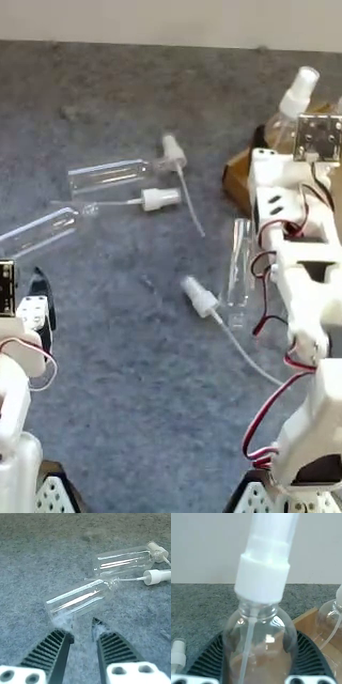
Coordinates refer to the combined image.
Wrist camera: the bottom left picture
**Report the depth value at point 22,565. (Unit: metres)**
0.293 metres.

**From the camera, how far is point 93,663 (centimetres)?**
19.0 centimetres.

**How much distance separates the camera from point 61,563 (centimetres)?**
29.6 centimetres.

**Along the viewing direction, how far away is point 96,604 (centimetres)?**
24.0 centimetres.

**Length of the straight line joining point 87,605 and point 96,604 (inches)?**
0.5 inches.

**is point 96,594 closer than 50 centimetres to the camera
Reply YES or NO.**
YES.

